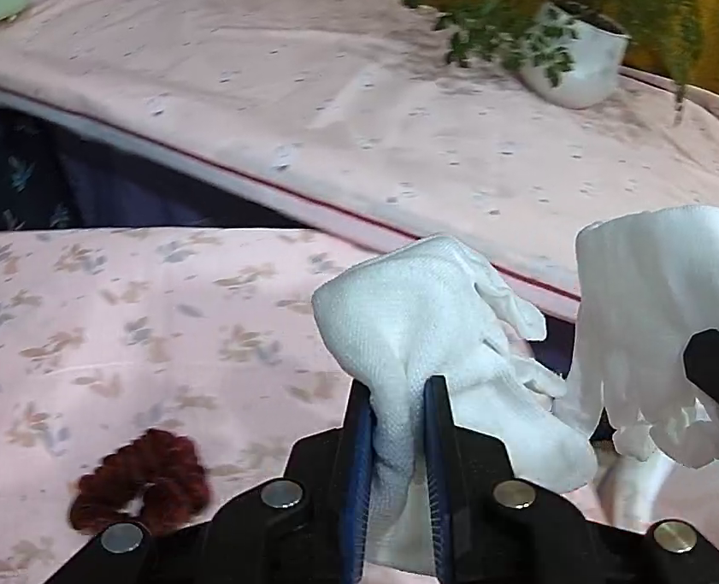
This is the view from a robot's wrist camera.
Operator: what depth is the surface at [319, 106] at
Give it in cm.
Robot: about 55.5 cm
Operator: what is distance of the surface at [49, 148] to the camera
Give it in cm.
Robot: about 64.9 cm
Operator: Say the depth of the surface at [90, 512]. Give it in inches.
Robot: about 9.6 in
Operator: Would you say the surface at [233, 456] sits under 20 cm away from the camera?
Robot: no
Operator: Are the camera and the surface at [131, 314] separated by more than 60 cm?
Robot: no
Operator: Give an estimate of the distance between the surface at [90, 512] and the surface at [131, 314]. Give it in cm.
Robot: about 16.2 cm
